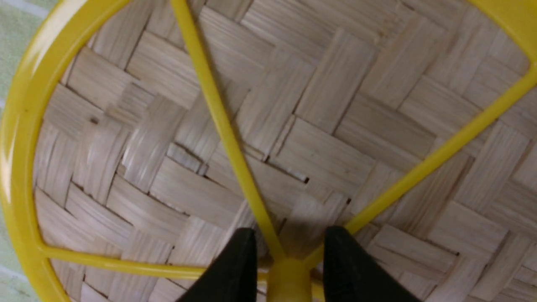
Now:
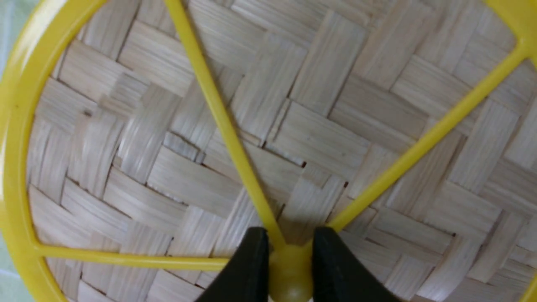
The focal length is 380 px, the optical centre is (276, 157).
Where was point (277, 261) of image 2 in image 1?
moved
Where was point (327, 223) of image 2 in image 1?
moved
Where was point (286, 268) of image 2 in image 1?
moved
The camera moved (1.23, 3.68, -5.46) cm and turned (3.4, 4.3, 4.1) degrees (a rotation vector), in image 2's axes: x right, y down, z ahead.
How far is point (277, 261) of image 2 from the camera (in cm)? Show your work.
Match in image 1: it moved, so can't triangulate
Depth by eye: about 11.1 cm
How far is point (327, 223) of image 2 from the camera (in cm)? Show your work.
Match in image 1: it moved, so can't triangulate
Depth by eye: about 11.6 cm
